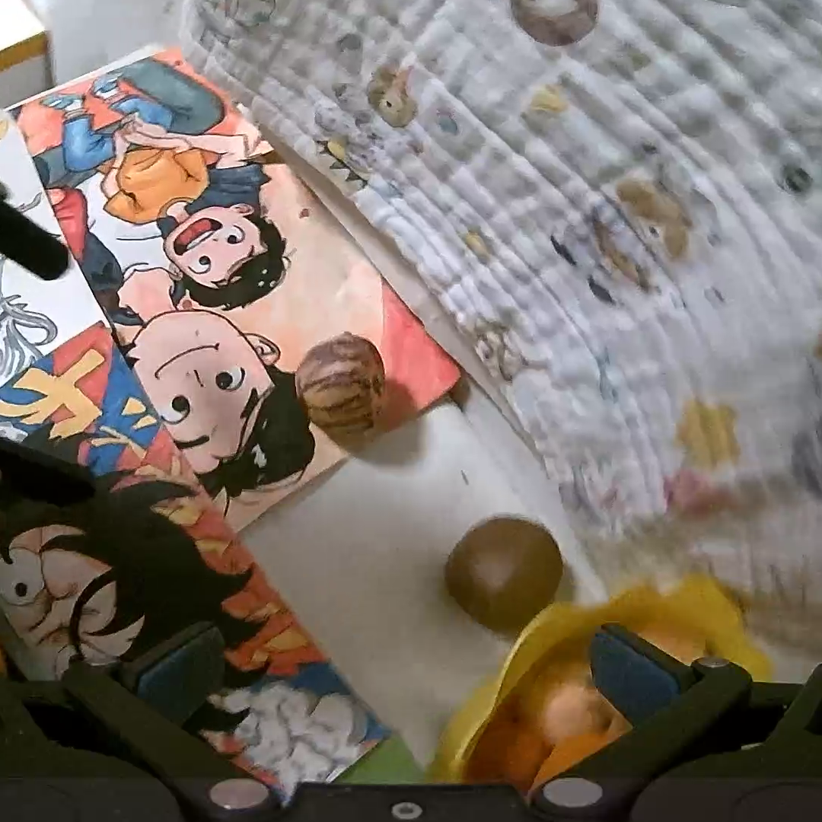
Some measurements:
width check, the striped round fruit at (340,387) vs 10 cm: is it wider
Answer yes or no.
No
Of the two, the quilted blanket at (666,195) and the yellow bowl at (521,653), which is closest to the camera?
The quilted blanket
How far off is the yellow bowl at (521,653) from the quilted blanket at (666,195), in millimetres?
About 168 mm
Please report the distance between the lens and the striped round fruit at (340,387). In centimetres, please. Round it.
About 27 cm
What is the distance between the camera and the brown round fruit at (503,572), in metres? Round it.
About 0.28 m
